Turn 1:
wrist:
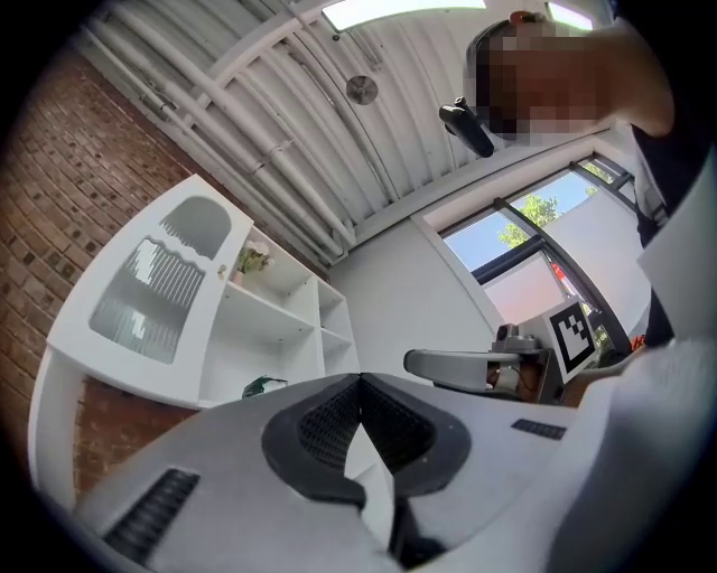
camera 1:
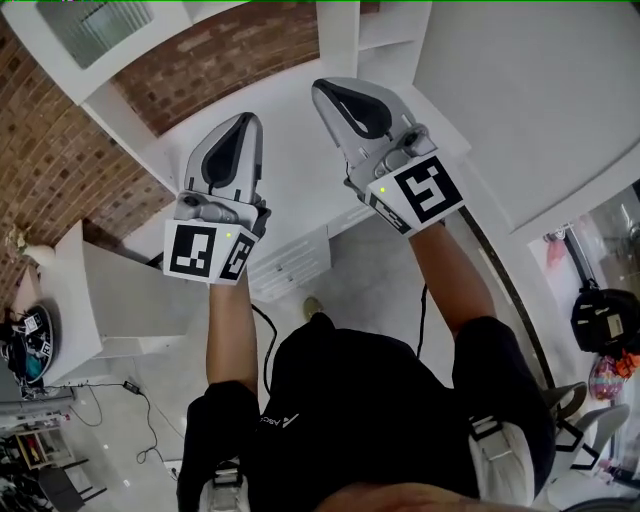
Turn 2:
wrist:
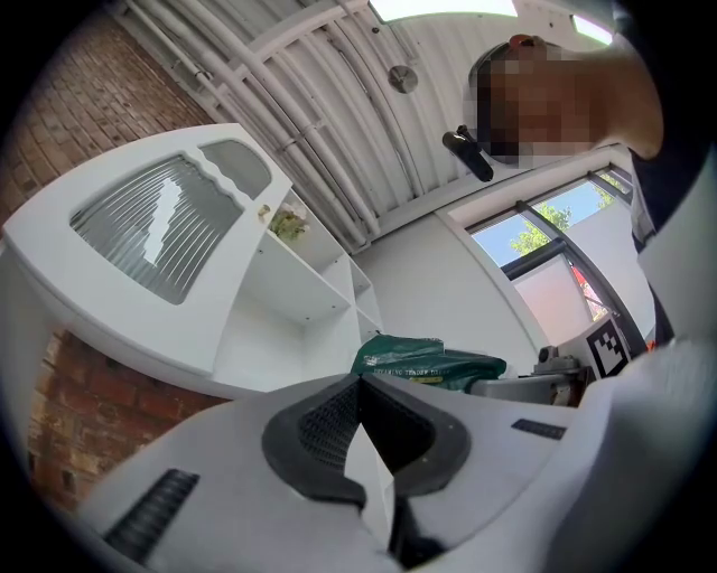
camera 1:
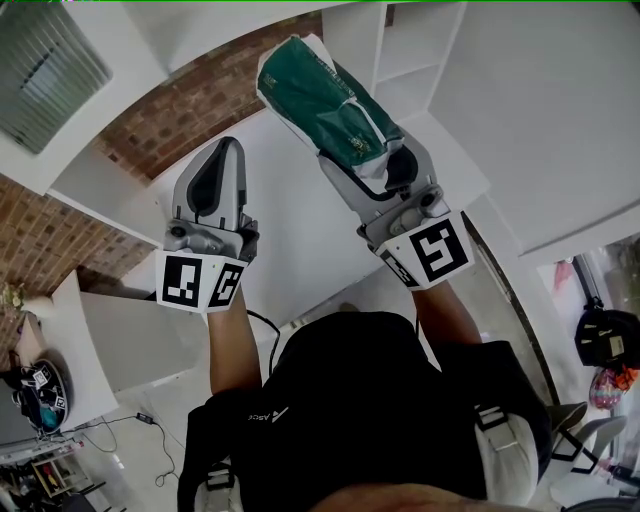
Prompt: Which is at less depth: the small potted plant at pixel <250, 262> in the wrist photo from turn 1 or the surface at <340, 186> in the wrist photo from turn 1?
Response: It's the small potted plant at pixel <250, 262> in the wrist photo from turn 1.

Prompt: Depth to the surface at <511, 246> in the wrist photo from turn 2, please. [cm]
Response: It's about 137.8 centimetres away.

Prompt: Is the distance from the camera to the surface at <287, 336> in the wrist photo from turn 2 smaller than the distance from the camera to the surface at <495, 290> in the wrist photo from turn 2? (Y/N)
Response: Y

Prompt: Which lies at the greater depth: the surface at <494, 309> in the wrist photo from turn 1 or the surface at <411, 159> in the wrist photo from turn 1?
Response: That's the surface at <411, 159> in the wrist photo from turn 1.

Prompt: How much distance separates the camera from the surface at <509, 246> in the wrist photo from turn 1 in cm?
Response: Around 136.6 centimetres.

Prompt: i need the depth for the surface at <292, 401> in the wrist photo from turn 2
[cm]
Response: 6.8 centimetres from the camera.

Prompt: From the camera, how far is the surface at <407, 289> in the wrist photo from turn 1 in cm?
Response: That's 140.1 centimetres.

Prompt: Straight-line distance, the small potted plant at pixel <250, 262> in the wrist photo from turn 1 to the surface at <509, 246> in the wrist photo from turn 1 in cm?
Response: About 212.3 centimetres, straight-line.

